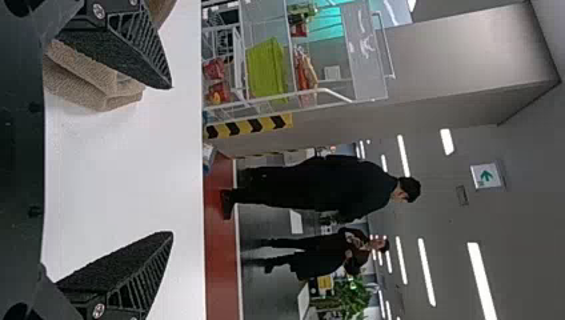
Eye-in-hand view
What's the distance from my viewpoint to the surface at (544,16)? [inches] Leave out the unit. 82.4
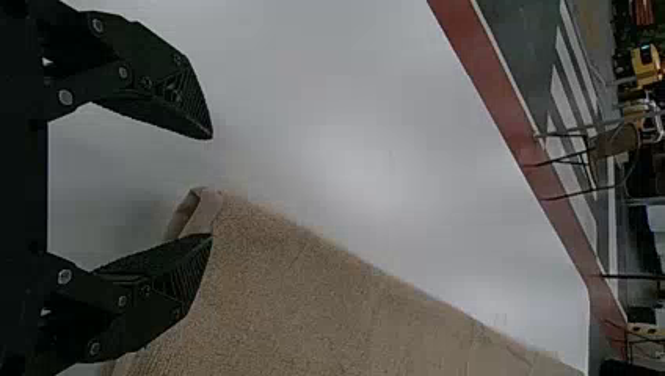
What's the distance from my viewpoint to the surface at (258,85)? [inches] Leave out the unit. 10.6
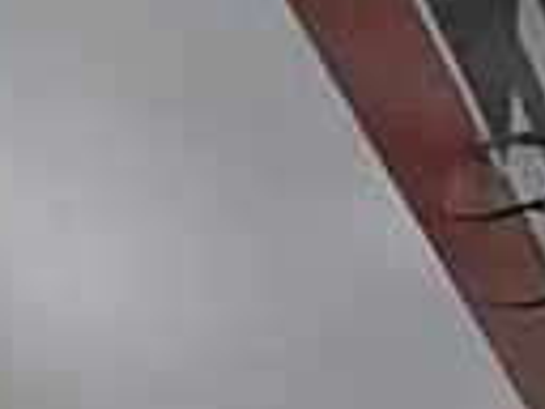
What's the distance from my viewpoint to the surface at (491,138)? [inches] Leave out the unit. 153.9
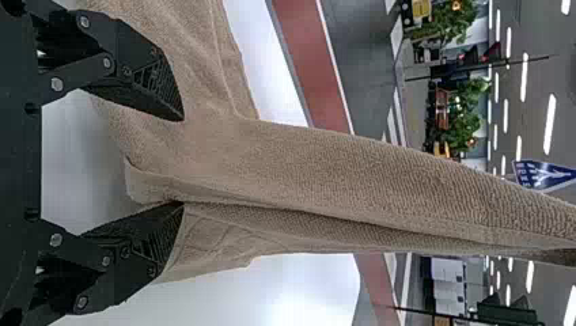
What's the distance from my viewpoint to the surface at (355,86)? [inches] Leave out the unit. 141.9
